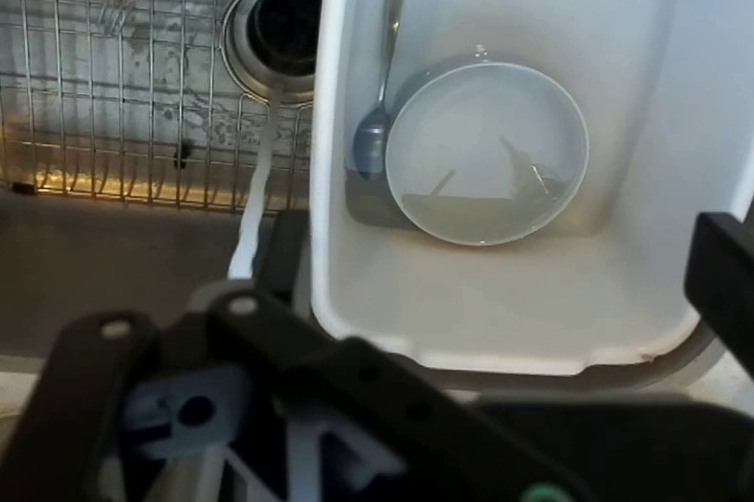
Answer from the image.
Operator: Determine the physical width of the bowl at (485, 152). Give it in cm. Leave out the unit.
Robot: 17.6
Operator: Need depth of the bowl at (485, 152) from the camera. Give it in cm. Leave out the unit.
Robot: 62.9
Operator: Find the real distance, not the image one, between the spoon at (385, 72) and the bowl at (485, 152). Give it in cm. Leave out the unit.
Robot: 11.4
